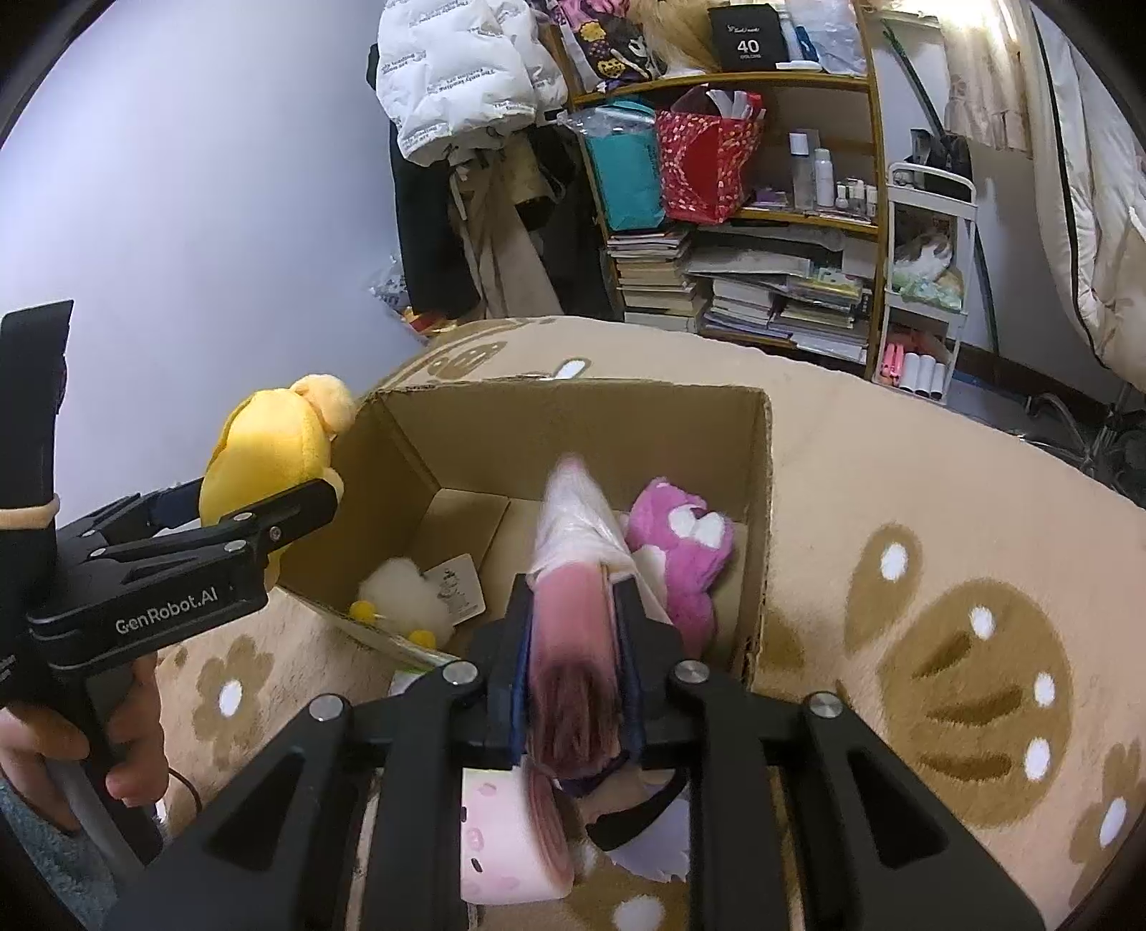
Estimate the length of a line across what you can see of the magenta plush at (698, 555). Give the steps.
Real size ≈ 4.0 cm
Edges: (662, 576), (732, 536)
Size in pixels = √((732 − 662)² + (576 − 536)²) = 81 px
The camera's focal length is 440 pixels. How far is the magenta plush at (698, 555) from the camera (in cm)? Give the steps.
Depth = focal length × real size / size in pixels = 440 × 4.0 / 81 = 21.7 cm
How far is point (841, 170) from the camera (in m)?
0.696
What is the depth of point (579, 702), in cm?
8.5
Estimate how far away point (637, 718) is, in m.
0.070
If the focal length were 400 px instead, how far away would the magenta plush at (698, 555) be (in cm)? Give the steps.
Depth = focal length × real size / size in pixels = 400 × 4.0 / 81 = 19.8 cm
